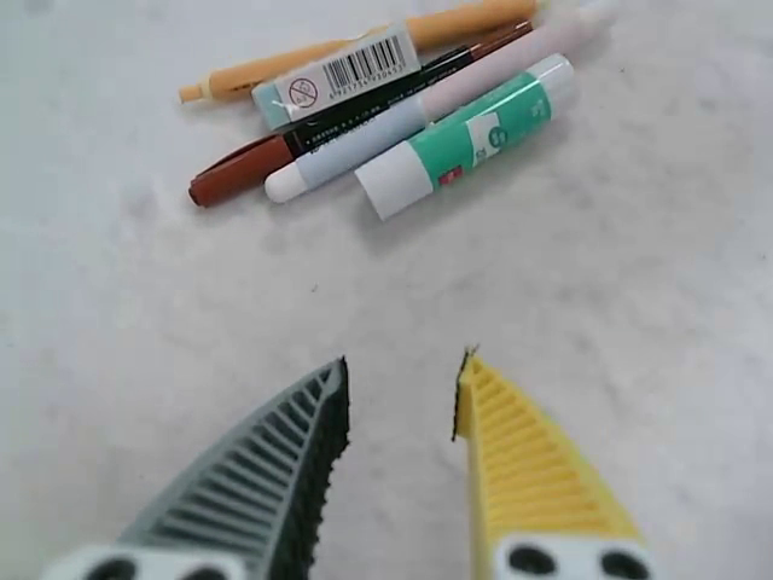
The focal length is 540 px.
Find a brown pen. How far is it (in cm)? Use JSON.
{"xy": [243, 173], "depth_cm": 20.9}
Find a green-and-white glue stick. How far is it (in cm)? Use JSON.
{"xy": [471, 134], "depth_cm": 19.1}
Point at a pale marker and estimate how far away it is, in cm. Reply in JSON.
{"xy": [423, 115], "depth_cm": 20.9}
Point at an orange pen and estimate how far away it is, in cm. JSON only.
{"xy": [453, 24], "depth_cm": 21.4}
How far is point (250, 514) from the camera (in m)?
0.084
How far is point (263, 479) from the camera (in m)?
0.092
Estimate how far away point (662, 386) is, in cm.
17.8
